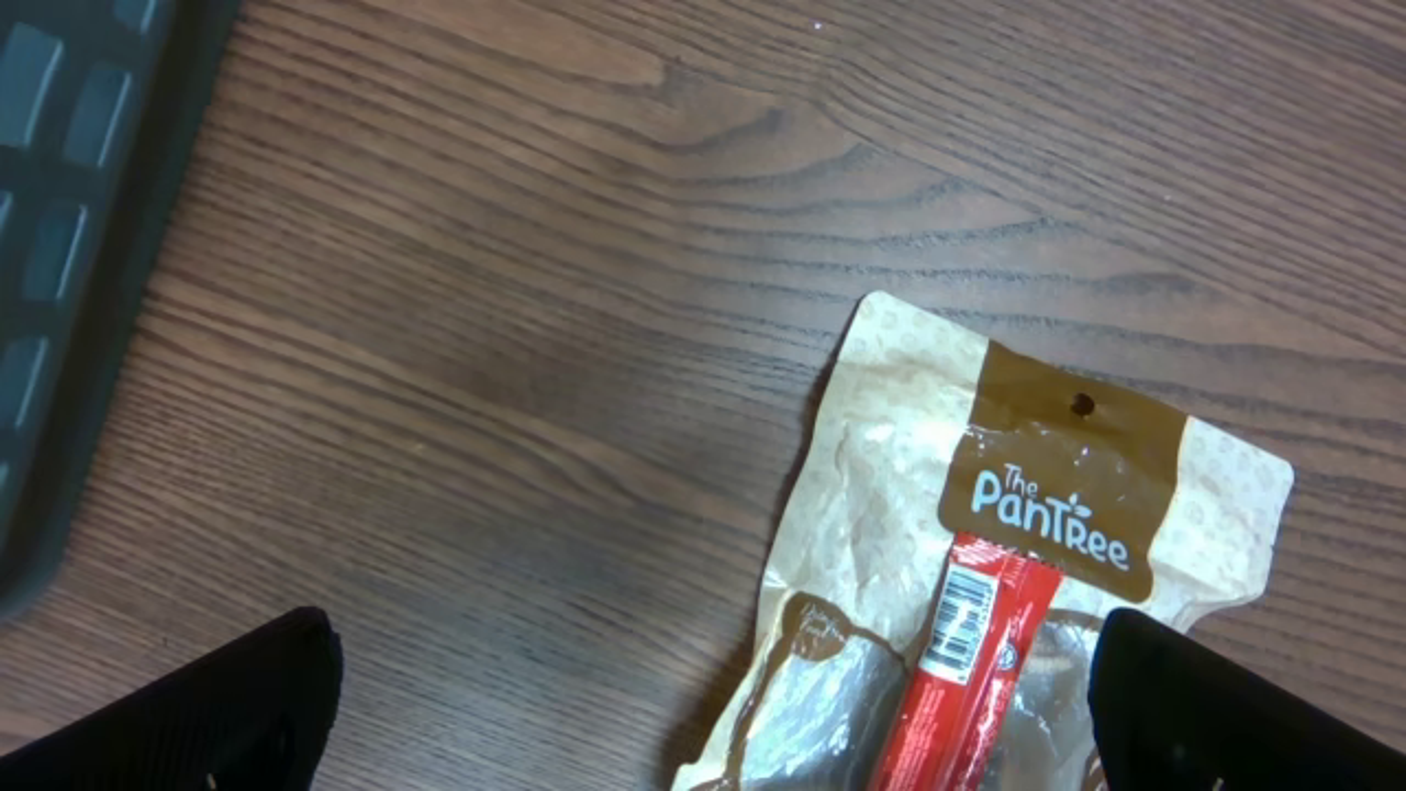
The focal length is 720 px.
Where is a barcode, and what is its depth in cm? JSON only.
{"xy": [969, 589], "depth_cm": 21.0}
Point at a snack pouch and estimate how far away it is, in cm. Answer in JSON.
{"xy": [978, 442], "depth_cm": 22.0}
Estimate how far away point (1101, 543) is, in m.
0.217
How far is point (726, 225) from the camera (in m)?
0.232
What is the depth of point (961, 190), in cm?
23.1
